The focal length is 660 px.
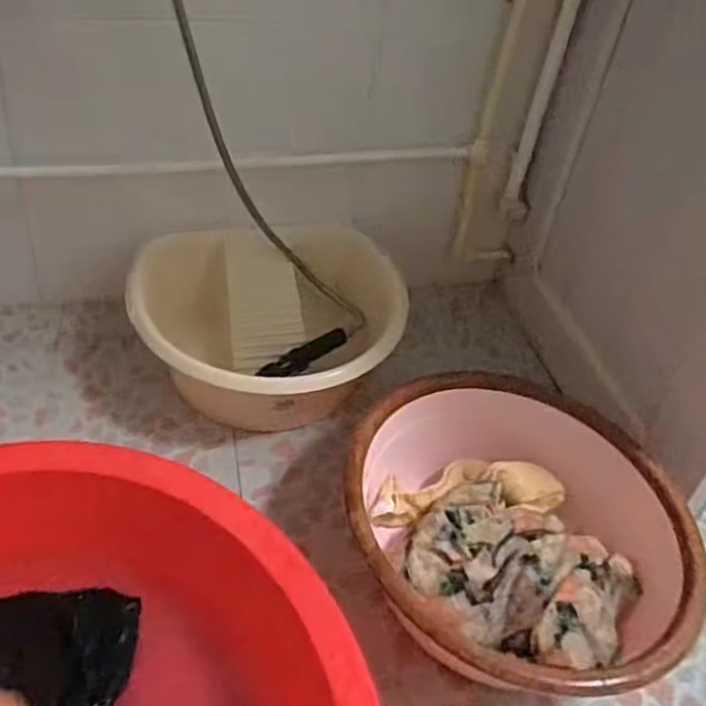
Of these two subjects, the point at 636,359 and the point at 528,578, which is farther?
the point at 636,359

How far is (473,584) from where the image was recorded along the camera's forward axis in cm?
87.8

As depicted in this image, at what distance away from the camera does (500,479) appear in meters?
0.963

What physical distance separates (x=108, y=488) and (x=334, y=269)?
20.59 inches

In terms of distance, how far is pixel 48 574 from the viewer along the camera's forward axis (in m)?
0.783

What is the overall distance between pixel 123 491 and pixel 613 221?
2.710 ft

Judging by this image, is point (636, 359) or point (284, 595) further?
point (636, 359)

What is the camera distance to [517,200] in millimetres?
1221

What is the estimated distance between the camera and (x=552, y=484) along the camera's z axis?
98.9 cm

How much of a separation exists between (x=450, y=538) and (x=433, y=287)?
1.653 ft

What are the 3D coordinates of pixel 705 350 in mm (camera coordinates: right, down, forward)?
(481, -15, 991)

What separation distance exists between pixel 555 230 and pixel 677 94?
31.8 cm

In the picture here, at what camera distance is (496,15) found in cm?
98.5

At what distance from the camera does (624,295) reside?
109.9 centimetres

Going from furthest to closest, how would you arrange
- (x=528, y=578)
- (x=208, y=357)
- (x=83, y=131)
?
(x=208, y=357)
(x=83, y=131)
(x=528, y=578)

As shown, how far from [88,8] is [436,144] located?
2.009 feet

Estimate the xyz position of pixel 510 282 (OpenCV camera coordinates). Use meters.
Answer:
(0.290, -0.146, 1.289)

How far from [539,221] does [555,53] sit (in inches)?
11.35

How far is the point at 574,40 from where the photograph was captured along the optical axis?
1.017 meters

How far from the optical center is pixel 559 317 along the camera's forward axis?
1.229m

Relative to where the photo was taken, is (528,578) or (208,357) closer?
(528,578)

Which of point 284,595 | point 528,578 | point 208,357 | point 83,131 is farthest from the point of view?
point 208,357

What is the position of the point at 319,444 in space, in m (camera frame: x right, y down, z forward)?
(-0.058, 0.130, 1.038)
